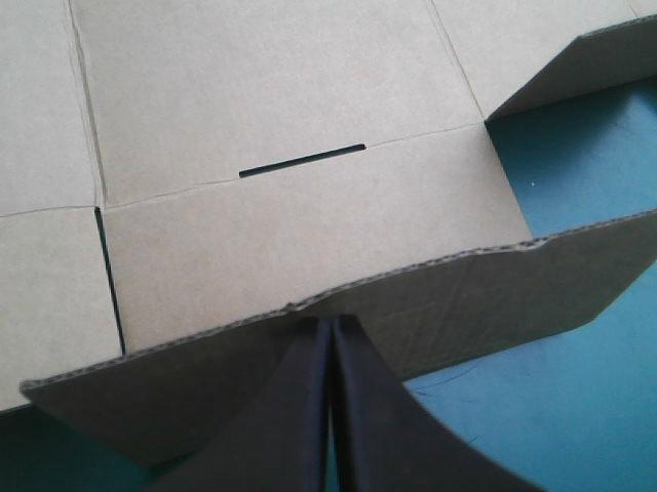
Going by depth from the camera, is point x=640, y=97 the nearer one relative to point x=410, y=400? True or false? False.
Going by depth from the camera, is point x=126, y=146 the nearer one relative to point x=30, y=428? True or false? False.
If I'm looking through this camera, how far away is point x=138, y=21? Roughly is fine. ~9 inches.
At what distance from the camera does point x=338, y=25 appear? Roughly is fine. ~10 inches.
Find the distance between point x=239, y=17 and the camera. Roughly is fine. ~10 inches.
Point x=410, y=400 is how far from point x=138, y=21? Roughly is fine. ~9 inches.
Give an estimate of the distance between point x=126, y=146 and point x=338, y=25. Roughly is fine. ~5 inches.
